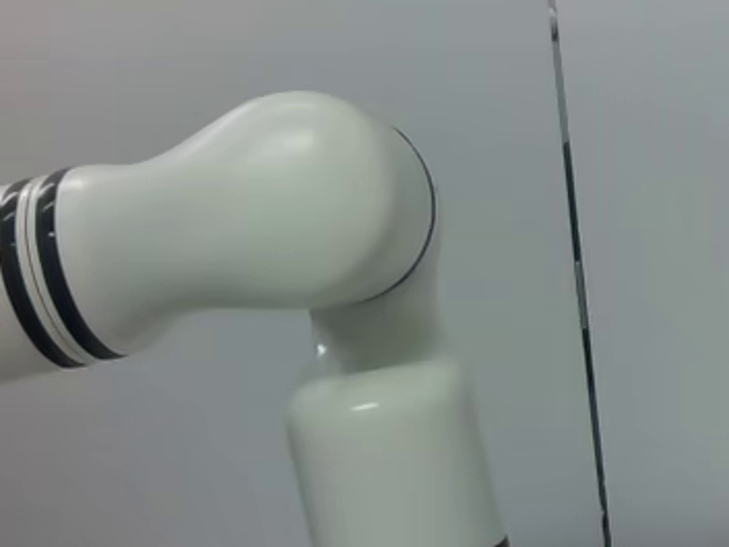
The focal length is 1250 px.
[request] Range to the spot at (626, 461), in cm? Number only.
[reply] 79
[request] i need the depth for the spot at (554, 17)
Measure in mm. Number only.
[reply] 707
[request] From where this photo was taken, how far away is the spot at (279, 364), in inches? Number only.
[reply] 30
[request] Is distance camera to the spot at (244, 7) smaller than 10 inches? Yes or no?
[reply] no
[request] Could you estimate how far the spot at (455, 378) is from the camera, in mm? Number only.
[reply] 389
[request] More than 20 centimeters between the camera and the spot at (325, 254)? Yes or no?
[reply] yes
